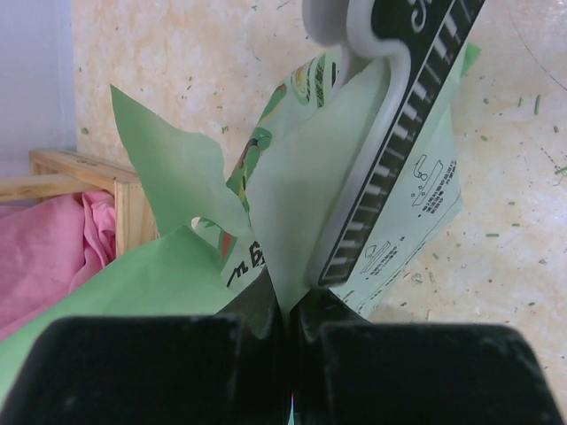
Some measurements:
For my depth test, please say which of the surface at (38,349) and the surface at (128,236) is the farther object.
the surface at (128,236)
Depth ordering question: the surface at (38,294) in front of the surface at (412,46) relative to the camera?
no
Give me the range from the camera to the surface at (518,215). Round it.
10 inches
